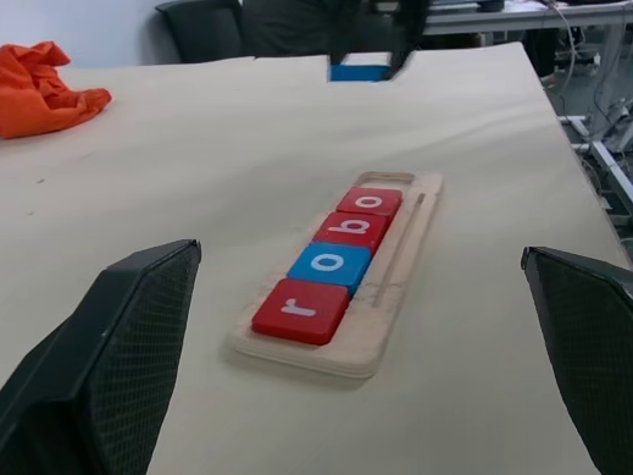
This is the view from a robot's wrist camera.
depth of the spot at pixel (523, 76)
50.1 centimeters
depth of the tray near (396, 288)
19.0 centimeters
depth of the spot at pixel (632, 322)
6.7 centimeters
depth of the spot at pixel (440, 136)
35.8 centimeters
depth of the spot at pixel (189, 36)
108.1 centimeters
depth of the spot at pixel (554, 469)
11.5 centimeters
